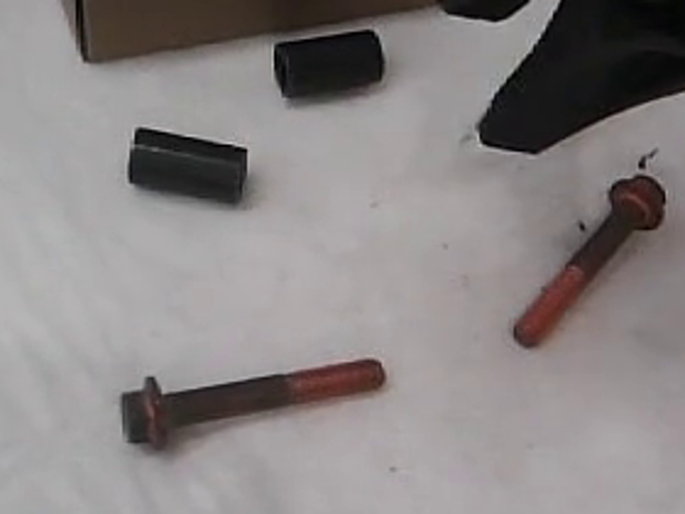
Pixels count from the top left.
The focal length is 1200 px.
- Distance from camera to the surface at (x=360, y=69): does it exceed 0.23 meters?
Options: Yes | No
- Yes
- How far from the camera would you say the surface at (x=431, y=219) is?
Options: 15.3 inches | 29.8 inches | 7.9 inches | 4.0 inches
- 15.3 inches
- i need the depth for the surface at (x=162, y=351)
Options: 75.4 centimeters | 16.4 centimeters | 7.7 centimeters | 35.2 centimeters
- 35.2 centimeters
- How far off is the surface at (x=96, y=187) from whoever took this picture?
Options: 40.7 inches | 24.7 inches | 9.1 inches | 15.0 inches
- 15.0 inches
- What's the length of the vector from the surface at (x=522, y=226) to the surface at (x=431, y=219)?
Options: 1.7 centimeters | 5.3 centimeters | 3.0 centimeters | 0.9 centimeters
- 3.0 centimeters
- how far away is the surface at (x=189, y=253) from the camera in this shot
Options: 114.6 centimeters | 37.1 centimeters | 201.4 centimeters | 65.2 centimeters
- 37.1 centimeters
